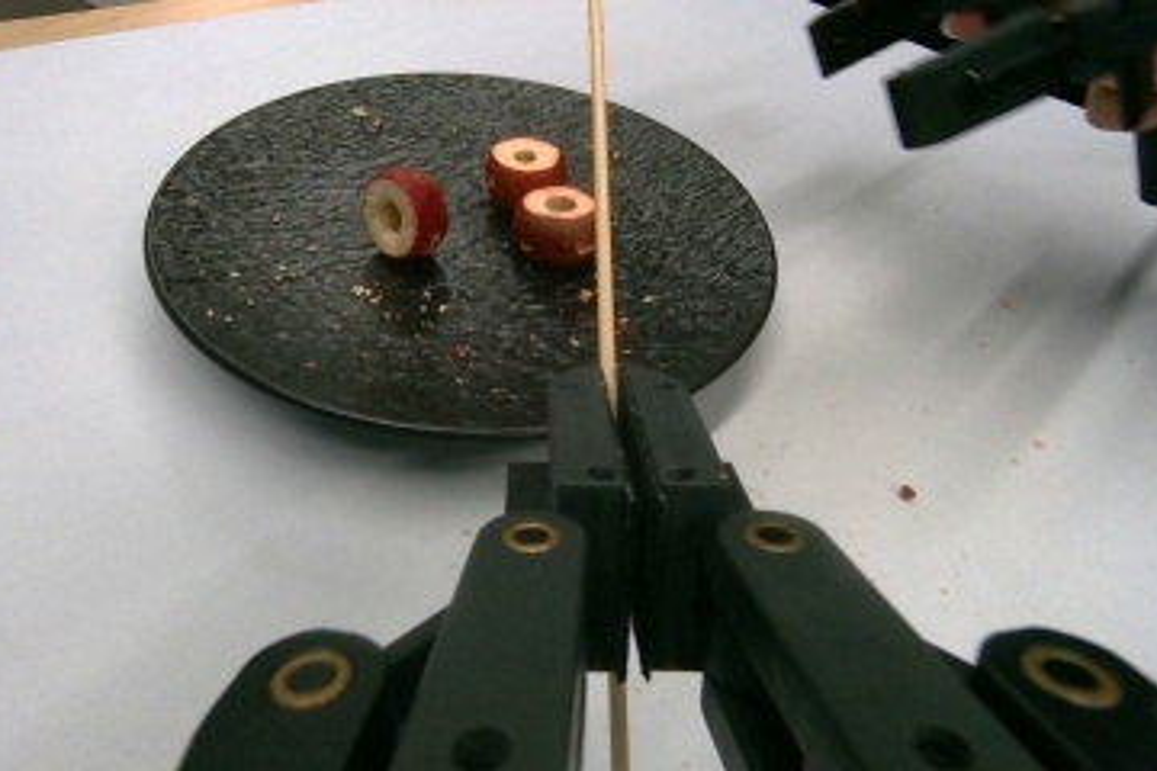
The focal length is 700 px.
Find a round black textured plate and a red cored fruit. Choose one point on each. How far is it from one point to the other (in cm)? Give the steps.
Round black textured plate: at (406, 345), depth ≈ 20.6 cm
Red cored fruit: at (406, 197), depth ≈ 21.9 cm
Offset across the image ≈ 4.7 cm
Depth offset = 21.9 − 20.6 = 1.3 cm
Straight-line distance = √(offset across the image² + depth offset²) = √(4.7² + 1.3²) = 4.9 cm
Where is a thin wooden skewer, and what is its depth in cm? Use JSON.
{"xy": [612, 393], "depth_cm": 10.5}
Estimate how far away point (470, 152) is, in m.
0.288
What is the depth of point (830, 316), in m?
0.257
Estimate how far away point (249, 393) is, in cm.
20.2
